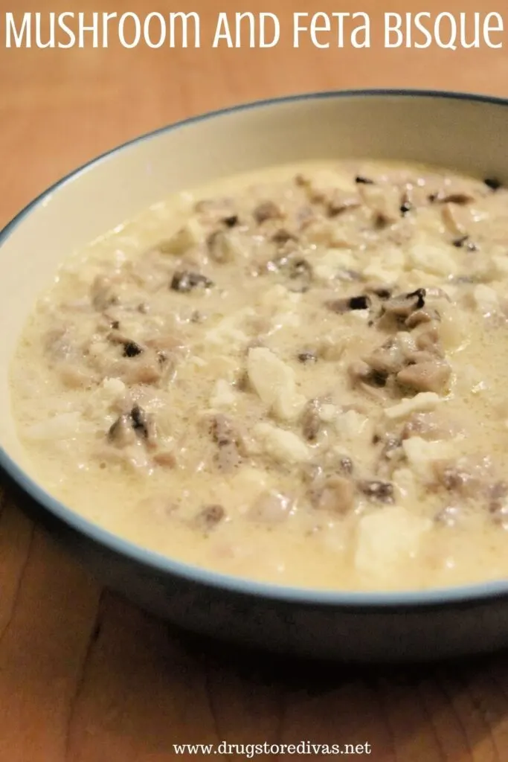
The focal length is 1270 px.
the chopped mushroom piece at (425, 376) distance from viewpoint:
14.5 in
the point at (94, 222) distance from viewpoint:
18.3 in
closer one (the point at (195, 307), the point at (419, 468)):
The point at (419, 468)
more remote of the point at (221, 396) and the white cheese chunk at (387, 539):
The point at (221, 396)
